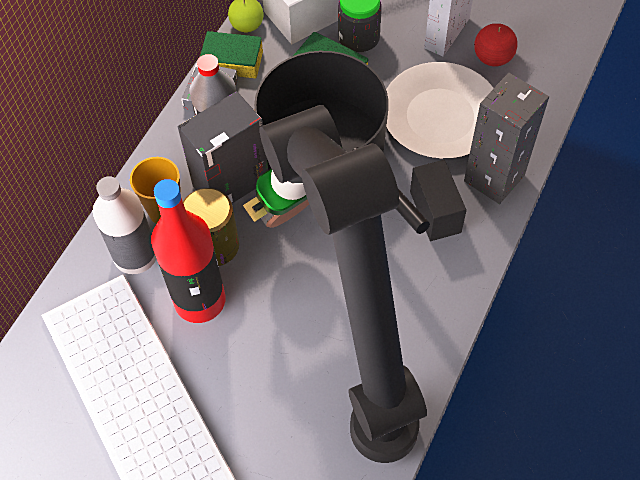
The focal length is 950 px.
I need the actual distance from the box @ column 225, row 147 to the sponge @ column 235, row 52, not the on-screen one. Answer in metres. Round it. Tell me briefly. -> 0.3 m or so.
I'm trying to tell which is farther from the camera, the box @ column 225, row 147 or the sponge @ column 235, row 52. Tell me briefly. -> It's the sponge.
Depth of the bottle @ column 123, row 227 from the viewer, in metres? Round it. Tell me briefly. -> About 1.3 m.
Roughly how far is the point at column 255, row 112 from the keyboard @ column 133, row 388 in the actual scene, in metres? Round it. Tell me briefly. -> Looks like 0.4 m.
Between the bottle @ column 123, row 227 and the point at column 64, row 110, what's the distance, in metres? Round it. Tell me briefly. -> It's about 0.7 m.
